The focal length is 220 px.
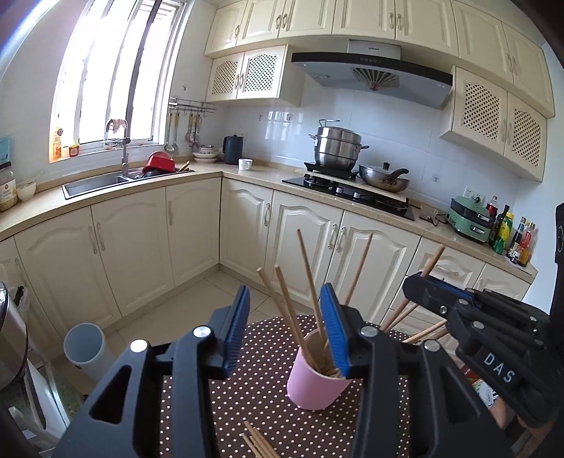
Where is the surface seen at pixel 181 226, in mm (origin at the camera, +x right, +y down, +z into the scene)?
(-600, -63, 1178)

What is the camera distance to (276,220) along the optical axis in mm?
1244

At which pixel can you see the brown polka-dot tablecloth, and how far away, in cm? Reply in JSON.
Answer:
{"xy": [254, 388], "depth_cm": 26.0}

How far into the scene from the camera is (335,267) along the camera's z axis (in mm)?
1148

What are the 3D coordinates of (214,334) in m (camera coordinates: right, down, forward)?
(-0.028, 0.039, 0.078)

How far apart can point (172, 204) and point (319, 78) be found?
1.264 meters

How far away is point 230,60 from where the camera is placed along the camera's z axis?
1.312m

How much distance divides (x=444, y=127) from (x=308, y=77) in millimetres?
1082

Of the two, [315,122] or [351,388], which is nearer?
[351,388]

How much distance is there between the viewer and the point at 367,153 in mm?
1385

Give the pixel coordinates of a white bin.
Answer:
(85,347)

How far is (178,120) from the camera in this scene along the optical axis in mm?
1414

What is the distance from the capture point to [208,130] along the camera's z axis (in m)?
1.703

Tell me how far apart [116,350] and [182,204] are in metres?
0.919

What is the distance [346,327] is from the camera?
8.3 cm

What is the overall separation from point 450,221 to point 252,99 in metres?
1.566

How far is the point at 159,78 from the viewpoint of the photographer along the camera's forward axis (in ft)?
3.790

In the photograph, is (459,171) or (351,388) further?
(459,171)

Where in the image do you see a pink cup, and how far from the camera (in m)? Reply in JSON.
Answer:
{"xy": [314, 384], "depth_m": 0.204}

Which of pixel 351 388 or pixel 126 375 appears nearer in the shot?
pixel 126 375
